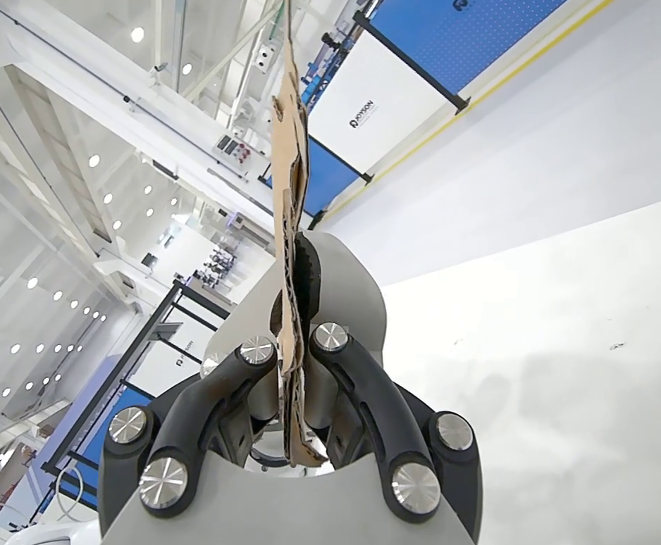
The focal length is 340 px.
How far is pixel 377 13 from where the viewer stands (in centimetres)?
233.7

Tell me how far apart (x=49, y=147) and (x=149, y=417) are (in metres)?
5.211

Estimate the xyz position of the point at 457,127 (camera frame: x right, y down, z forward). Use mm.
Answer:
(963, -1132, 2628)

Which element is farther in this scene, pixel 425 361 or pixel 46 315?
pixel 46 315

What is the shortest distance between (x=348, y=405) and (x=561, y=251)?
401 millimetres

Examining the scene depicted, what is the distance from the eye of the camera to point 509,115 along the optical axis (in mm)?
2021

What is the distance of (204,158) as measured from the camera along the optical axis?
337.3 centimetres

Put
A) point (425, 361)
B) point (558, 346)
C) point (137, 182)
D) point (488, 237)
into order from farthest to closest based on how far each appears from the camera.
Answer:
point (137, 182), point (488, 237), point (425, 361), point (558, 346)

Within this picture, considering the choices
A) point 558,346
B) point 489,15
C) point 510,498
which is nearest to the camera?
point 510,498

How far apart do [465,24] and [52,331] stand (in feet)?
21.835

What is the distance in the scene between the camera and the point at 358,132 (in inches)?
131.84

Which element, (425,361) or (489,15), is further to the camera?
(489,15)

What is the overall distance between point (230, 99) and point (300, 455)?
5930mm

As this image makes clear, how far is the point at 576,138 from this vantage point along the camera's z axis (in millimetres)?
1450

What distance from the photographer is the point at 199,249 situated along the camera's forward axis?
16.820 feet

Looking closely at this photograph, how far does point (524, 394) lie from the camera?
1.096 feet

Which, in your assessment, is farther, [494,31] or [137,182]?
[137,182]

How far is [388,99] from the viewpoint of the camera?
9.536 ft

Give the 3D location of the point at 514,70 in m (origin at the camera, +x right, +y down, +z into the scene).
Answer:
(1.236, -1.362, 2.237)

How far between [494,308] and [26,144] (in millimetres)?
4807

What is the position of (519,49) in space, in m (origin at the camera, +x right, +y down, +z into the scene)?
(1.235, -1.465, 2.159)

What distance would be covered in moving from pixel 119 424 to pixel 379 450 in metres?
0.056

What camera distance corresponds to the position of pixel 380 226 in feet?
9.420
